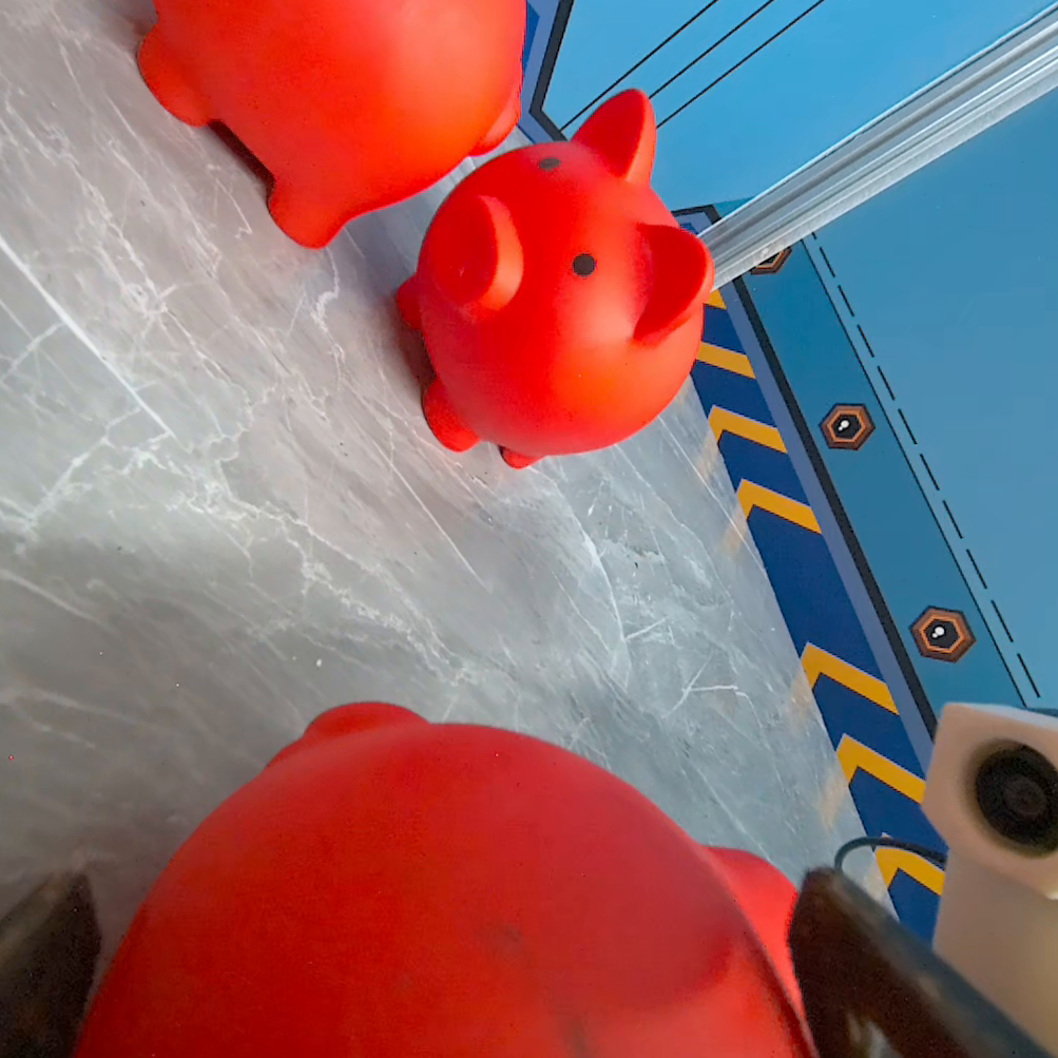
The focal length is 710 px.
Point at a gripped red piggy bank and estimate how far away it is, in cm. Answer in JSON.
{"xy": [341, 10], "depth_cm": 18.3}
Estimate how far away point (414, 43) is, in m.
0.192
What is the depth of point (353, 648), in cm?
19.5
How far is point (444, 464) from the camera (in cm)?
26.9
